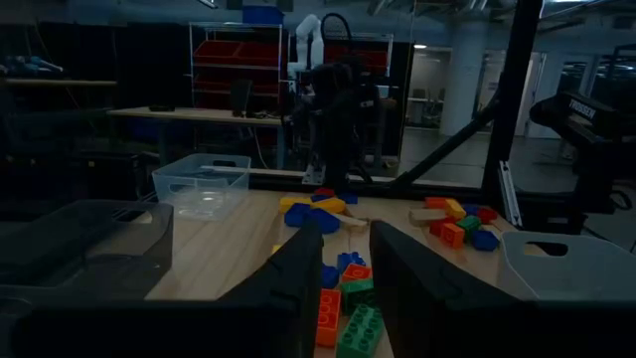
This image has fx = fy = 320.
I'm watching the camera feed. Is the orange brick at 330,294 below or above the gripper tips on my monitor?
The orange brick at 330,294 appears below the gripper tips in the photo.
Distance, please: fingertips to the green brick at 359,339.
Close to 9.4 in.
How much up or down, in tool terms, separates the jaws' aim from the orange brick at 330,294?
7.5 in down in the wrist view.
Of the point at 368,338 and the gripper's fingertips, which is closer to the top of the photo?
The gripper's fingertips are nearer the top of the photo than the point at 368,338.
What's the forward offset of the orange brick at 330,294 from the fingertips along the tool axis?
Roughly 8.1 in ahead of the tips.
